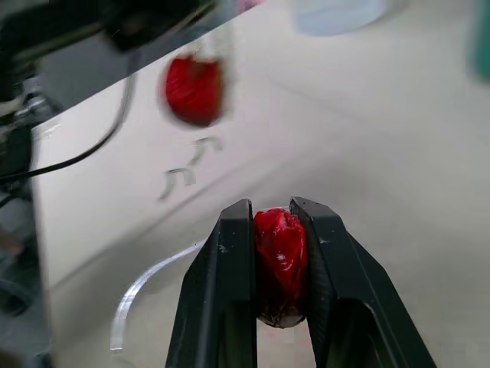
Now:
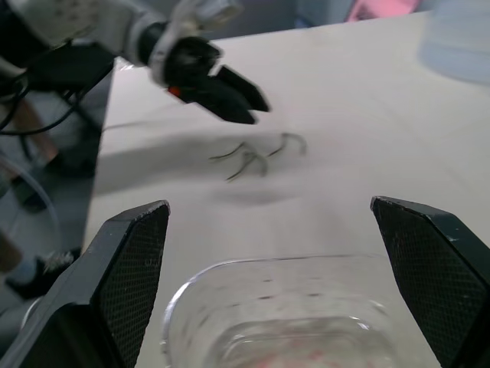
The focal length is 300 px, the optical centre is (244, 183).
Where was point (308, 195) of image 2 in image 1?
[234, 180]
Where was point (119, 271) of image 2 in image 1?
on the gripper
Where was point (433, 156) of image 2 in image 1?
[328, 105]
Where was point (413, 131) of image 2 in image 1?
[306, 91]
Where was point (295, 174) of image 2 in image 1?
[219, 168]
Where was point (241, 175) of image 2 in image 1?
[173, 189]
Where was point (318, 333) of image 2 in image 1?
hidden
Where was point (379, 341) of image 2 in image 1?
hidden
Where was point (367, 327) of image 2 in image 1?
hidden
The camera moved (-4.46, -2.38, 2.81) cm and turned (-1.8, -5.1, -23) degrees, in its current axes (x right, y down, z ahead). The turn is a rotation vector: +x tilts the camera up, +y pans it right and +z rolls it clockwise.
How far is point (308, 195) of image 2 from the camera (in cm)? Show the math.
Same point in image 1: (234, 180)
Lens distortion: small
With the camera's turn undone = (234, 180) rotated by (1.8, 5.1, 23) degrees = (264, 172)
Shift in x = 264 - 308 = -44 px
Pixels from centre = 264 - 244 = 20 px
Depth = (focal length * move right - pixels from centre * move ahead) / shift = (300 * (-4.46) - 20 * 2.81) / (-44) = (-1338 - 56.2) / (-44) = -1394.2 / (-44) = 31.7 cm
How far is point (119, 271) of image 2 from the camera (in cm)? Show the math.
Same point in image 1: it moves with the camera, so can't triangulate
Depth ≈ 6.3 cm
